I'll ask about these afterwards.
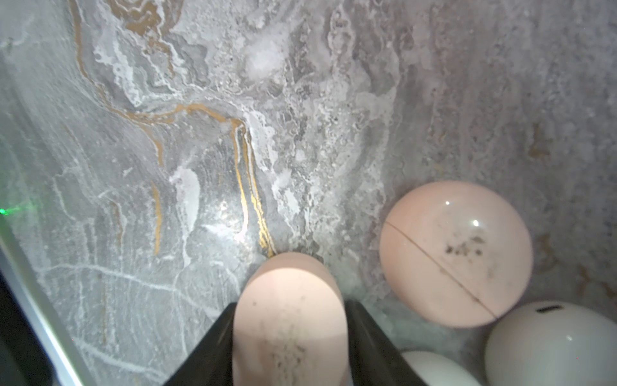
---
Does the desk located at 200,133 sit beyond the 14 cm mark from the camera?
No
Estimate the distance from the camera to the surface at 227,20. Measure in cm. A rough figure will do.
Roughly 9 cm
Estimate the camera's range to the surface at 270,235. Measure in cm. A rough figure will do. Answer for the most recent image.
Roughly 10 cm
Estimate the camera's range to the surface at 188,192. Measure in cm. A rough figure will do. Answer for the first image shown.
Roughly 10 cm
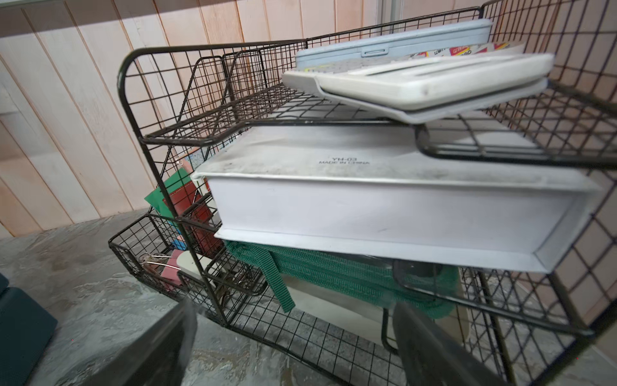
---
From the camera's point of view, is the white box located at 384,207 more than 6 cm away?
Yes
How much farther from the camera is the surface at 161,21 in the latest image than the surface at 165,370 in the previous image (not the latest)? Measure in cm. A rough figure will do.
29 cm
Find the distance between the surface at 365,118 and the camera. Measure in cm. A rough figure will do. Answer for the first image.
Roughly 9 cm
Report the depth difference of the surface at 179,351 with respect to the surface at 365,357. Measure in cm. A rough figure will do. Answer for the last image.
Roughly -12 cm
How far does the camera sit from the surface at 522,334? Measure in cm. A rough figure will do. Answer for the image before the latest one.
Roughly 8 cm
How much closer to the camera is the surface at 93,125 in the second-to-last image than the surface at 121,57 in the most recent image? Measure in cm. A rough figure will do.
31 cm
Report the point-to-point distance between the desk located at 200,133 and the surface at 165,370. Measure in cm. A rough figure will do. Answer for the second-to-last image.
Roughly 11 cm
